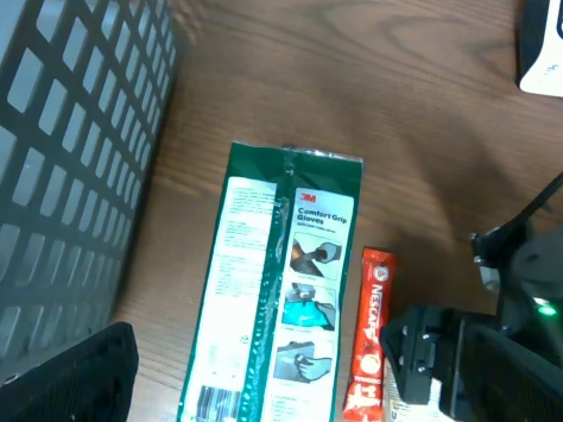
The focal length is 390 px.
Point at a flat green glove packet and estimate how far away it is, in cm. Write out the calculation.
Position in the image: (282, 291)
Edges: (206, 281), (343, 297)
Size in the image = sqrt((343 - 206)**2 + (297 - 281)**2) = 138 px
Physical size ~ 13.1 cm
Depth = focal length * physical size / size in the image = 390 * 13.1 / 138 = 37.0 cm
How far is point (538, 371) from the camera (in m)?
0.07
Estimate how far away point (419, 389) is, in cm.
26.0
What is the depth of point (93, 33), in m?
0.21
